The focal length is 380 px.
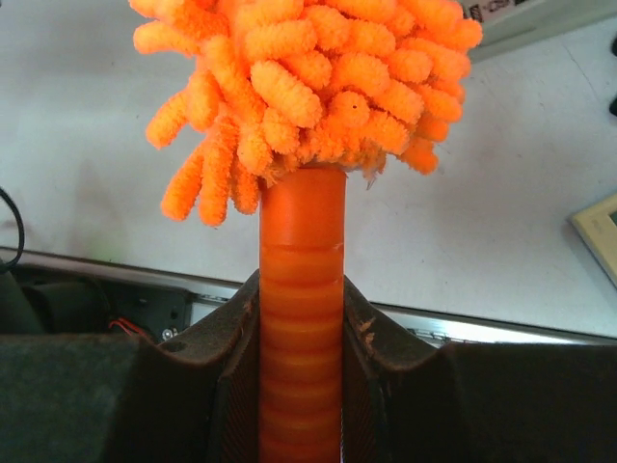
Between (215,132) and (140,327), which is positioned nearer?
(215,132)

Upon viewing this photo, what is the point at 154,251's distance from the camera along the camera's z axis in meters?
0.338

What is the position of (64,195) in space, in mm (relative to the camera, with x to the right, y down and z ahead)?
(-235, -39, 366)

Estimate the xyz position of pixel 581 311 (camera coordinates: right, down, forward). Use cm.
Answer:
(18.3, 5.0, 25.2)

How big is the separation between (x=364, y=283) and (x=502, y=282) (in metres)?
0.096

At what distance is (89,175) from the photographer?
358 millimetres

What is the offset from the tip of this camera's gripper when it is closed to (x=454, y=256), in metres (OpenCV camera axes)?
(0.107, -0.003, 0.124)

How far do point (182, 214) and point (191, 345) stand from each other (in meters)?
0.030

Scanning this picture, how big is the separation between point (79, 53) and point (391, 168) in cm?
31.9

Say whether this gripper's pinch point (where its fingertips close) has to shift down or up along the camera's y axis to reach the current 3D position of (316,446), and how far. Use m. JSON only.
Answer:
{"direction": "down", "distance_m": 0.039}

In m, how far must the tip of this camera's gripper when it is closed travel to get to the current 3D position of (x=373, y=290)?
0.149

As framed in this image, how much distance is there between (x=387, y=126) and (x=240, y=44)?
0.039m

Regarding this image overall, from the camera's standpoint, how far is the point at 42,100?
375mm

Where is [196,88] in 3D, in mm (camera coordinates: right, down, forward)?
(-25, -33, 86)

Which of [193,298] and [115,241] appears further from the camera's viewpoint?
[115,241]

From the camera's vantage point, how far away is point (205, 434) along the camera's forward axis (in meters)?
0.060

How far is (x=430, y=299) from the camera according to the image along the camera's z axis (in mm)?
277

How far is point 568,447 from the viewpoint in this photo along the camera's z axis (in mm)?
30

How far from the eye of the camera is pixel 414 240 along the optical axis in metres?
0.281

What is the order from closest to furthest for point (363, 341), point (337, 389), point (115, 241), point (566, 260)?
1. point (363, 341)
2. point (337, 389)
3. point (566, 260)
4. point (115, 241)

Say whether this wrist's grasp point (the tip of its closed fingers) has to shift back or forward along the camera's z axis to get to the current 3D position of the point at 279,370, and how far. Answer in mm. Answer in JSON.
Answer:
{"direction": "back", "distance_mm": 48}

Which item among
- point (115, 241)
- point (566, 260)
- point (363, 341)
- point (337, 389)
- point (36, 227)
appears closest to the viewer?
point (363, 341)

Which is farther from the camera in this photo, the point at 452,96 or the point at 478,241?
the point at 478,241

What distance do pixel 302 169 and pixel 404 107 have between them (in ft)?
0.096

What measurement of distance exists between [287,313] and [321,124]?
4.9 cm

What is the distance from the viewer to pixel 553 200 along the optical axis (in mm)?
258

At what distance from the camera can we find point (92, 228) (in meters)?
0.356
